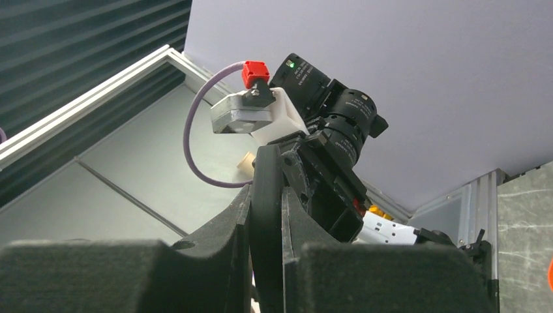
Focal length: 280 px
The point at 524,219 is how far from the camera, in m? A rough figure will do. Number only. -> 0.52
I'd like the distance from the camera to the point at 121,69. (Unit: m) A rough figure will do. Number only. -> 2.63
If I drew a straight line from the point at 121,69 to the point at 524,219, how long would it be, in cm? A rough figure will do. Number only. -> 302
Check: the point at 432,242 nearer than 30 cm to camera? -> No
